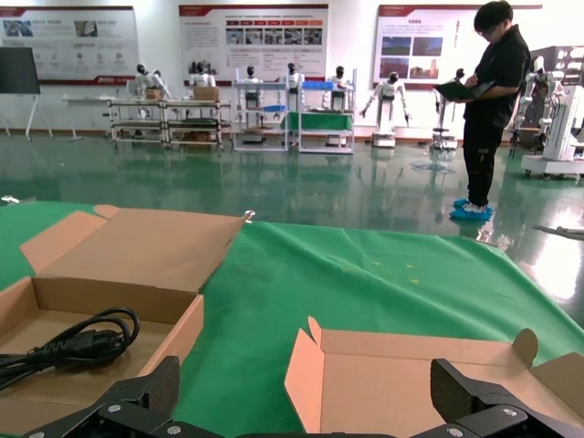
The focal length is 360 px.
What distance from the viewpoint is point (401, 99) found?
5.040 meters

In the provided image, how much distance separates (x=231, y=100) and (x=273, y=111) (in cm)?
87.8

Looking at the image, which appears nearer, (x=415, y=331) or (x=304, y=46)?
(x=415, y=331)

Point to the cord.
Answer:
[78, 345]

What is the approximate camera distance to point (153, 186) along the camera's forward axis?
341.2 centimetres

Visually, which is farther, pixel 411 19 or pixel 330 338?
pixel 411 19

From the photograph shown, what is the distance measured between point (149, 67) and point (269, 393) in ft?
20.193

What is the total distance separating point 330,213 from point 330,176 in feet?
3.601

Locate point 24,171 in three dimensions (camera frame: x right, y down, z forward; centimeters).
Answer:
(-291.2, -53.9, 381.5)

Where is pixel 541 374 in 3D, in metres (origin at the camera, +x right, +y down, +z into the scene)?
(0.267, 0.166, 0.382)

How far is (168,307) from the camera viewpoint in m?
0.468

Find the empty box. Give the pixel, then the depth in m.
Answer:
[410,383], 0.378 m

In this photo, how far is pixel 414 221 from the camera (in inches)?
107.42

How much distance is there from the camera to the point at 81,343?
0.369 metres

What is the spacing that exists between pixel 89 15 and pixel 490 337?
661.9 centimetres

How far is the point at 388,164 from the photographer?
442.7cm

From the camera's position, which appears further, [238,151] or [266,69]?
[266,69]

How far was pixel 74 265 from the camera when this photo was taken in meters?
0.503

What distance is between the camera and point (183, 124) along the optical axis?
197.86 inches
